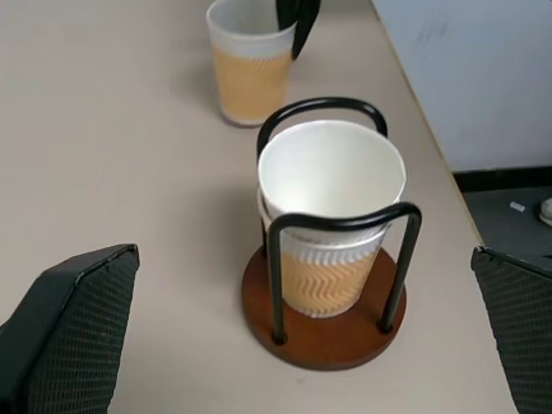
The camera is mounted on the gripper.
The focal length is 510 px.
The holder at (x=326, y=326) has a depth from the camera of 0.304 m.
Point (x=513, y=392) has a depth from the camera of 0.090 m.
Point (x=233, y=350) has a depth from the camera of 0.305 m.
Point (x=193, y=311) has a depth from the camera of 0.323 m.
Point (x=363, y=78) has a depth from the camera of 0.480 m.
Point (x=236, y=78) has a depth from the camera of 0.403 m.
